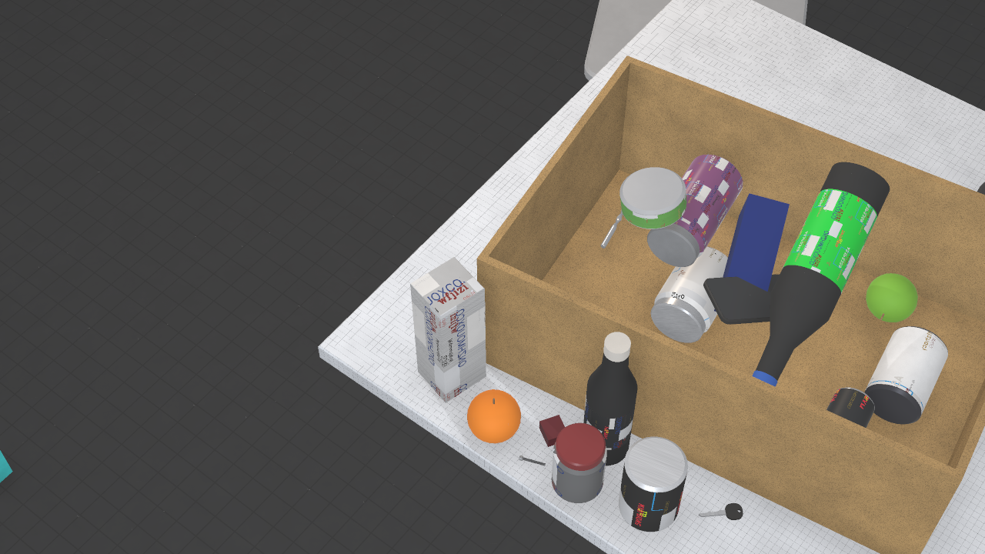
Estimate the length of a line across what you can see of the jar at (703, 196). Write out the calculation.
Real size ≈ 16.1 cm
Edges: (664, 261), (726, 160)
Size in the image = sqrt((726 - 664)^2 + (261 - 160)^2) = 119 px
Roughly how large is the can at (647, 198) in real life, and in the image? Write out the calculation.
Real size ≈ 8.3 cm
Edges: (620, 198), (686, 198)
Size in the image = 686 - 620 = 66 px
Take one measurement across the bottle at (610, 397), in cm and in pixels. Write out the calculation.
Real size ≈ 5.8 cm
Edges: (586, 394), (635, 401)
Size in the image = sqrt((635 - 586)^2 + (401 - 394)^2) = 49 px
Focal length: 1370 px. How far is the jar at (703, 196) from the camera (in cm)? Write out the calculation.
Distance = focal length * real size / size in the image = 1370 * 16.1 / 119 = 185.4 cm
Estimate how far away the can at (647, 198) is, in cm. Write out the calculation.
Distance = focal length * real size / size in the image = 1370 * 8.3 / 66 = 172.3 cm
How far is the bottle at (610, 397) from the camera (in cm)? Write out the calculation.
Distance = focal length * real size / size in the image = 1370 * 5.8 / 49 = 162.2 cm
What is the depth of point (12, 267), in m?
3.092
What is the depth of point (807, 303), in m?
1.617
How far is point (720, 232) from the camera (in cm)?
193.8
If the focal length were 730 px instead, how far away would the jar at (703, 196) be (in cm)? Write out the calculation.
Distance = focal length * real size / size in the image = 730 * 16.1 / 119 = 98.8 cm
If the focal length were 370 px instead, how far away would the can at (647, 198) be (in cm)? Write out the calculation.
Distance = focal length * real size / size in the image = 370 * 8.3 / 66 = 46.5 cm
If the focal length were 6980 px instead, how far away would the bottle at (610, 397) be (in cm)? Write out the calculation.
Distance = focal length * real size / size in the image = 6980 * 5.8 / 49 = 826.2 cm
